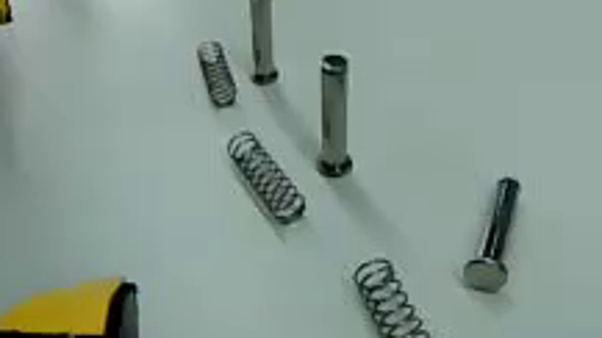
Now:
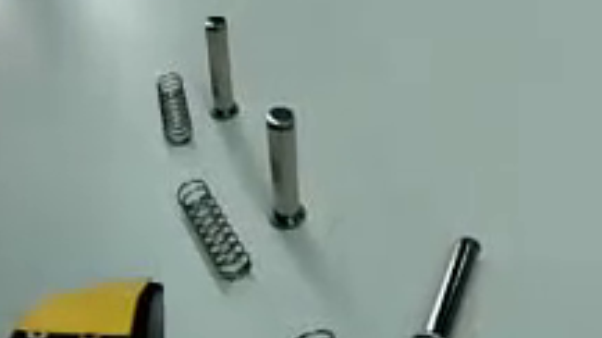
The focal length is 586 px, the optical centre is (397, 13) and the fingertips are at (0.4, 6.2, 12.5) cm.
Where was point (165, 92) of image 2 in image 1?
[206, 60]
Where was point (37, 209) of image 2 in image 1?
[85, 168]
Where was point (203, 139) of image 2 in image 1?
[247, 101]
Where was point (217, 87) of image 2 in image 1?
[259, 52]
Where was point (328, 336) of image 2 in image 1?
[387, 265]
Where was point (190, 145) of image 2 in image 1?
[234, 106]
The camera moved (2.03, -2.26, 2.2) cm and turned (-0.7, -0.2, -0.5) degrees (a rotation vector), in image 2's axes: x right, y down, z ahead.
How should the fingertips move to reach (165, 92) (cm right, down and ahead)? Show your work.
Same point in image 1: (206, 60)
Lens distortion: too large to triangulate
Depth ≈ 30.6 cm
Right of the camera ≈ -12.9 cm
Down from the camera ≈ 4.4 cm
From the fingertips = (right, down, depth) - fingertips = (-12.9, 4.4, 30.6) - (0.4, 6.2, 12.5) = (-13.3, -1.8, 18.1) cm
Would closing now pinch that exact spot? no
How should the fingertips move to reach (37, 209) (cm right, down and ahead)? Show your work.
Same point in image 1: (85, 168)
Lens distortion: too large to triangulate
Depth ≈ 23.1 cm
Right of the camera ≈ -17.2 cm
Down from the camera ≈ 9.4 cm
From the fingertips = (right, down, depth) - fingertips = (-17.2, 9.4, 23.1) - (0.4, 6.2, 12.5) = (-17.6, 3.2, 10.6) cm
Would closing now pinch that exact spot? no
